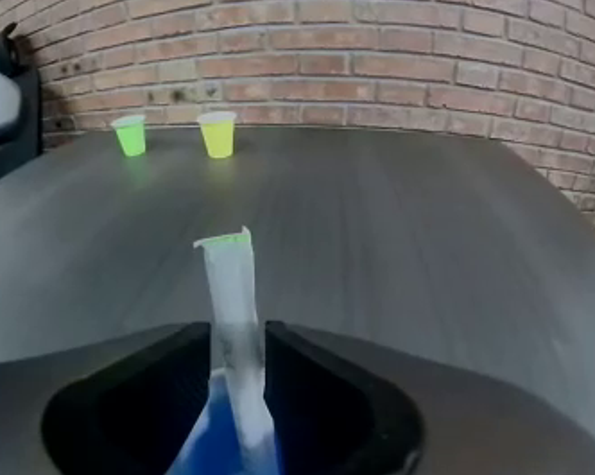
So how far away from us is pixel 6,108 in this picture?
I'd estimate 4.8 cm.
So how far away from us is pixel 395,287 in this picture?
I'd estimate 26.2 cm.
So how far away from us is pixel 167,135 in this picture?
I'd estimate 58.0 cm.
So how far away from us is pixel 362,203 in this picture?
I'd estimate 37.0 cm.
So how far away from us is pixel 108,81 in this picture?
I'd estimate 54.9 cm.
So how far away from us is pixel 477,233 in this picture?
I'd estimate 32.5 cm.
